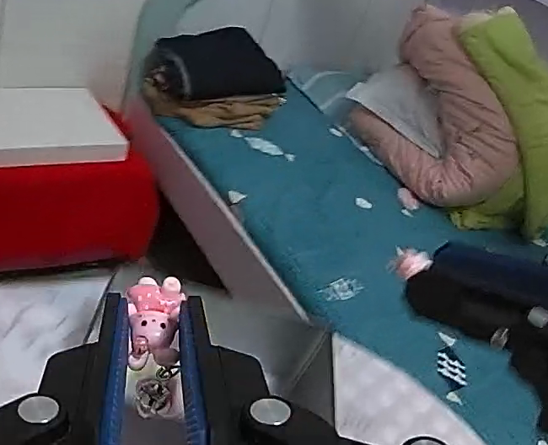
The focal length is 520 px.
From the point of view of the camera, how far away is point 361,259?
41.36 inches

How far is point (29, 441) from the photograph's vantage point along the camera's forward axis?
0.211 ft

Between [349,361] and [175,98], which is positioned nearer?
[349,361]

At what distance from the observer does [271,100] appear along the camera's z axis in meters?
1.38

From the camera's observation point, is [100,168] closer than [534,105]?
Yes

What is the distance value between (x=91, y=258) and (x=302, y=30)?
3.245 ft

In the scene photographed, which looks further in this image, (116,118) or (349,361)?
(116,118)

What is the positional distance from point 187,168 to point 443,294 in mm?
1058

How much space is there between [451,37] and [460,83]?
0.453 feet

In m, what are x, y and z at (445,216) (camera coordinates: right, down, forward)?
(0.468, -0.010, 1.350)

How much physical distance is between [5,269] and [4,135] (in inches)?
13.27

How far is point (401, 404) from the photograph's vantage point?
39.1 cm

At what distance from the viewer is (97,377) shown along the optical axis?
8.3 cm

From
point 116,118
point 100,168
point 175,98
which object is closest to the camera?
point 100,168

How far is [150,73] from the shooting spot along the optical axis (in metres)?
1.30

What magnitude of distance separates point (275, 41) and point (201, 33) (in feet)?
1.07

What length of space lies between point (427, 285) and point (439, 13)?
1418 millimetres

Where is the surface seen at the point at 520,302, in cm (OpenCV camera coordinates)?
(8.0, 2.6, 15.1)

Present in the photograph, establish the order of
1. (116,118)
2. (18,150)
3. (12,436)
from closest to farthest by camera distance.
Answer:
(12,436), (18,150), (116,118)

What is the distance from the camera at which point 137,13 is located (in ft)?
4.21

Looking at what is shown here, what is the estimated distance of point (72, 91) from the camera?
128.9 centimetres

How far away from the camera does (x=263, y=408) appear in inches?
3.14

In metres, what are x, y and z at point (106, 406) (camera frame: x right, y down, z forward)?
(-0.026, 0.031, 0.078)
